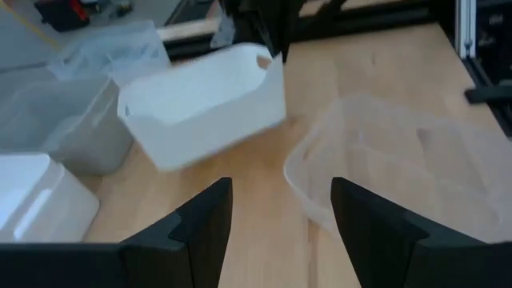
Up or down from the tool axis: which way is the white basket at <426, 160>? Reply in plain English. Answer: In the gripper's frame, pointing straight at the white basket at <426, 160> requires the gripper to move down.
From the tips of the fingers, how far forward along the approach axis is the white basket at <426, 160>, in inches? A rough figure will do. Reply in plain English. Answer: The axial distance from the jaws to the white basket at <426, 160> is 8 in.
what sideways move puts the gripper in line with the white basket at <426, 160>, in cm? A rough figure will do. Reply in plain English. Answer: To be in line with the white basket at <426, 160>, the fingertips should slide 19 cm right.
